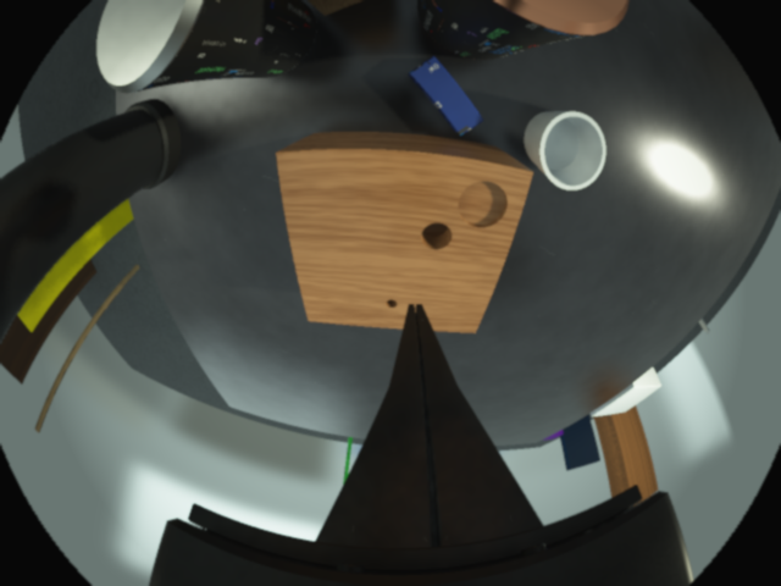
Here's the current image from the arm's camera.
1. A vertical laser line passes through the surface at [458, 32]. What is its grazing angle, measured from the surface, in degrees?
0
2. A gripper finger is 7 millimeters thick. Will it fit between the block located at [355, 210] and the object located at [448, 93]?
no
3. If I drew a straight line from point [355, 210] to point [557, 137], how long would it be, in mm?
156
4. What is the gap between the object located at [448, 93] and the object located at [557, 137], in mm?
35
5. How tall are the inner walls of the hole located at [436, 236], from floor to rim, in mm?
15
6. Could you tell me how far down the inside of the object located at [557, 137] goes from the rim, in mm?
27
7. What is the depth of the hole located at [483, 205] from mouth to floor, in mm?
4
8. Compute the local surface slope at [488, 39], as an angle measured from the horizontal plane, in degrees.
90
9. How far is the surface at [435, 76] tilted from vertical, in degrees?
90
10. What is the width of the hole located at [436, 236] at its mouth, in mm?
17
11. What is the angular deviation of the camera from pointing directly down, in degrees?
43
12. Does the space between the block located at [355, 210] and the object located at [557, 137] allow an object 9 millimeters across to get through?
yes
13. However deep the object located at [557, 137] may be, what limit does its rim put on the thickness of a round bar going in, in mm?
49
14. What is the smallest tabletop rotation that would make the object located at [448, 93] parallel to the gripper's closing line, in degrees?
50
